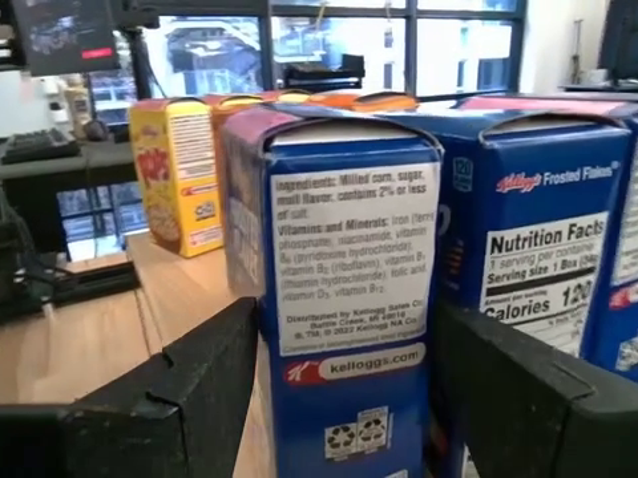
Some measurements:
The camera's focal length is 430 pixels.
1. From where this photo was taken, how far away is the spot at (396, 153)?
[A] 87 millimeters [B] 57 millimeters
[A]
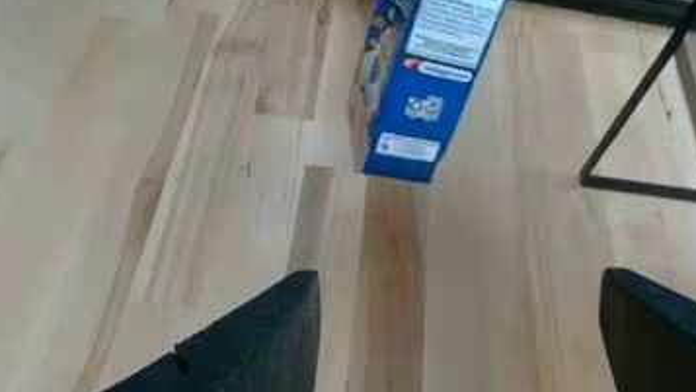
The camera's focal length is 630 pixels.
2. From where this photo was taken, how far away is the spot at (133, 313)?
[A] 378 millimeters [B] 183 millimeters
[A]
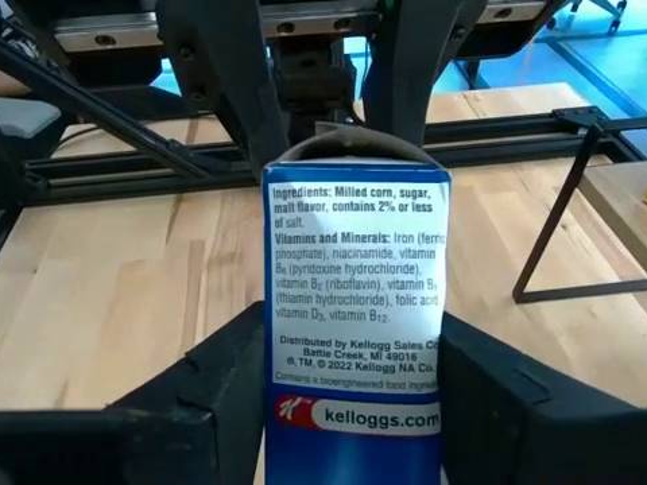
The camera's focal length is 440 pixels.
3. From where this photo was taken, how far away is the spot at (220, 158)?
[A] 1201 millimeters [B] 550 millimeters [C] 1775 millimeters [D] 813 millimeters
[B]
